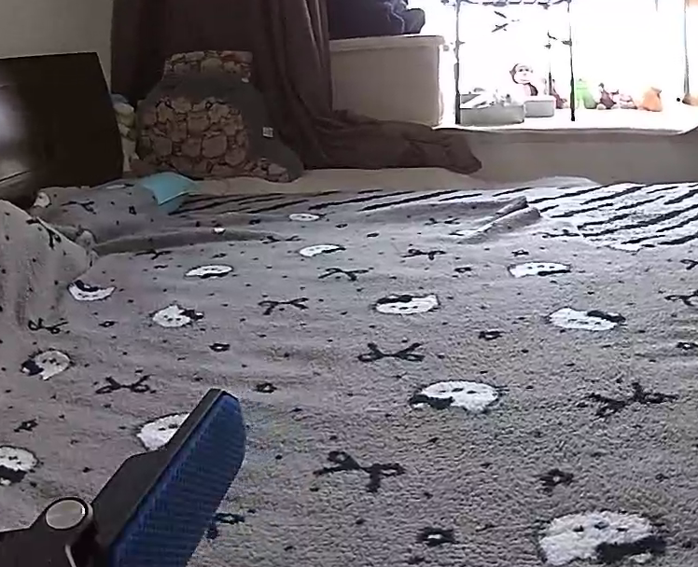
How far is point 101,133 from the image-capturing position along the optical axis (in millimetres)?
1668

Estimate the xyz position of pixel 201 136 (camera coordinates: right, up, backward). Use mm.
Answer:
(-483, 448, -1745)

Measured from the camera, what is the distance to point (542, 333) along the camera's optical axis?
70.1 centimetres

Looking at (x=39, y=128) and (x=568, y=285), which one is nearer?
(x=568, y=285)

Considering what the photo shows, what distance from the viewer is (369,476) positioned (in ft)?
1.67

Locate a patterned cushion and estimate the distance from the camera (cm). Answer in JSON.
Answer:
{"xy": [202, 117], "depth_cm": 173.1}

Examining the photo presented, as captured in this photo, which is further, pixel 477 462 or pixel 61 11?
pixel 61 11

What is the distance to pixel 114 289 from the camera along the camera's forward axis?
3.276ft

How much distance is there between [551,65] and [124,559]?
248.9 cm

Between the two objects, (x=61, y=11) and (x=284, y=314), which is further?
(x=61, y=11)

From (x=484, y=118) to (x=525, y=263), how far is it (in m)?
1.14

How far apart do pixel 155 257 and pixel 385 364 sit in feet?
2.14

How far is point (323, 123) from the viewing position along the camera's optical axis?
1.81m

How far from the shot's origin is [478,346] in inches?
27.56

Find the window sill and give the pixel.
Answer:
[575, 117]

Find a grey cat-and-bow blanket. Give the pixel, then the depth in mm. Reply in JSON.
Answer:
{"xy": [481, 340], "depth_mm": 709}

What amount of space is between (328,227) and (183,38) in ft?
3.37

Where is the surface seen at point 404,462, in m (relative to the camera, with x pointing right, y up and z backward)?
(0.047, -0.168, -0.520)

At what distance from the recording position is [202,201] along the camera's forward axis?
5.201 ft

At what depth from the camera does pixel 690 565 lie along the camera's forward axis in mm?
330
